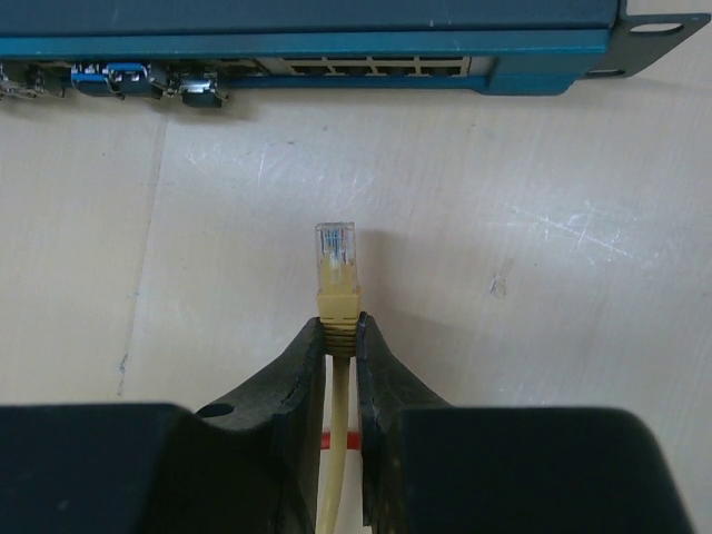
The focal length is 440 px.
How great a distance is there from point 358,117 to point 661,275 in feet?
0.388

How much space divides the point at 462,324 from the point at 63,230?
0.166 m

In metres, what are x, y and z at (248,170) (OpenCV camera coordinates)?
(-0.042, -0.038, 0.166)

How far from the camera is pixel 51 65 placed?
144 millimetres

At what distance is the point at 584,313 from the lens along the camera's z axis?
0.154 m

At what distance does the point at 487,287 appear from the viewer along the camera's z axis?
15.8 cm

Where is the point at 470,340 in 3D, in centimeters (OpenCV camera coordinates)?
(4.1, 2.6, 16.1)

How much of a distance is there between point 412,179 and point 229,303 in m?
0.085

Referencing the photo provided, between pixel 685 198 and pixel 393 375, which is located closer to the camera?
pixel 393 375

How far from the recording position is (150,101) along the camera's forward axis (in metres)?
0.169

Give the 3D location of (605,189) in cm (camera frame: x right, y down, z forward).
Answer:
(8.4, -2.7, 14.8)

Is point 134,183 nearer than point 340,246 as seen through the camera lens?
No

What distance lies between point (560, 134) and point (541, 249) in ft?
0.130

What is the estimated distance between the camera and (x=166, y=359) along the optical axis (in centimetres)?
18.1

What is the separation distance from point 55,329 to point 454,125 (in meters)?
0.185

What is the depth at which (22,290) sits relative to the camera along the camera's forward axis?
0.188 meters

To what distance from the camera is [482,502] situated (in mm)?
30

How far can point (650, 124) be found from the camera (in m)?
0.144

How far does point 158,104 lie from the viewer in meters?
0.169

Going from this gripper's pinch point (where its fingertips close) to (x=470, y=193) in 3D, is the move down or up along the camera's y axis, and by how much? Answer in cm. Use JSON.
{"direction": "up", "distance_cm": 4.6}

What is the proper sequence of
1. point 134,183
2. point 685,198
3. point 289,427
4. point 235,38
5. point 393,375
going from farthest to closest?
point 134,183, point 685,198, point 235,38, point 393,375, point 289,427

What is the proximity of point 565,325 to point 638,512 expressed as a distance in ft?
0.451

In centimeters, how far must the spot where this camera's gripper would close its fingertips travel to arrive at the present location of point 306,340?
3.3

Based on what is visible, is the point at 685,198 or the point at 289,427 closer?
the point at 289,427

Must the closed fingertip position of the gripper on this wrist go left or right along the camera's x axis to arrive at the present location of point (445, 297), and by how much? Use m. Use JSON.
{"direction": "right", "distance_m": 0.037}

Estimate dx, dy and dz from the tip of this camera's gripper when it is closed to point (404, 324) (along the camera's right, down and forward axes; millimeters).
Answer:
(22, 1, 15)

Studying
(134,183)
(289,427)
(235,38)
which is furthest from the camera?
(134,183)
